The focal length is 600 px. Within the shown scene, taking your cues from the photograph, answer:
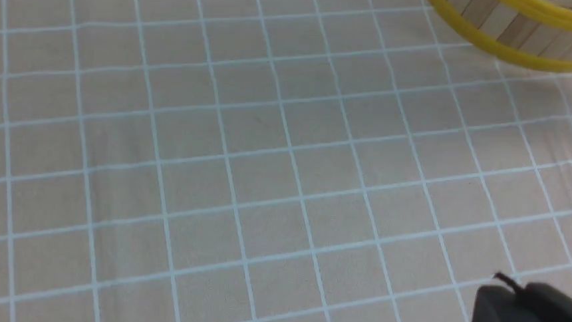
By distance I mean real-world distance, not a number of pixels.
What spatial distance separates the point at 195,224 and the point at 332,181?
0.107m

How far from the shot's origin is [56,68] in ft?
1.457

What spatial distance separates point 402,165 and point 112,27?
0.248 m

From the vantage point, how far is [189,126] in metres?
0.443

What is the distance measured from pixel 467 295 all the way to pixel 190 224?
0.663 ft

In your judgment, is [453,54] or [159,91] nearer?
[159,91]

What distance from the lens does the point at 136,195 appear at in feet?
1.352

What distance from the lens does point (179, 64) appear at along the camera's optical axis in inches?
18.31

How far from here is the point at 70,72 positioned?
44.5 centimetres

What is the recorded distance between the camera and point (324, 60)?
49.3 centimetres

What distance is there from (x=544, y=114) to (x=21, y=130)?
0.411m

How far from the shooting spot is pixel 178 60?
0.467 m

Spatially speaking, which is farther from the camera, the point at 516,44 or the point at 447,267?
the point at 516,44

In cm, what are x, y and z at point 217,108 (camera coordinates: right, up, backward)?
(-5.2, 4.0, -45.5)

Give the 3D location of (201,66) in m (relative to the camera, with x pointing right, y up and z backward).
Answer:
(-0.066, 0.073, -0.468)

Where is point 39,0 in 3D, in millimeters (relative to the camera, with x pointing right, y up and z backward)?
(-189, 123, -466)

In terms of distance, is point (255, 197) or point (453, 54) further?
point (453, 54)

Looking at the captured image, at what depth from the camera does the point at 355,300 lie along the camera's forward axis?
1.341ft

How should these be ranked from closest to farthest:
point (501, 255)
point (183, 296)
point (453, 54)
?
point (183, 296) → point (501, 255) → point (453, 54)

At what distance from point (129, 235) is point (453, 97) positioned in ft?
0.928

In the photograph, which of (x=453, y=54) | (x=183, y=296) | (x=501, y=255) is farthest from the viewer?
(x=453, y=54)

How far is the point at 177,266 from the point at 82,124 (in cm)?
12.5

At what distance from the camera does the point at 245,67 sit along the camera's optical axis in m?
0.475
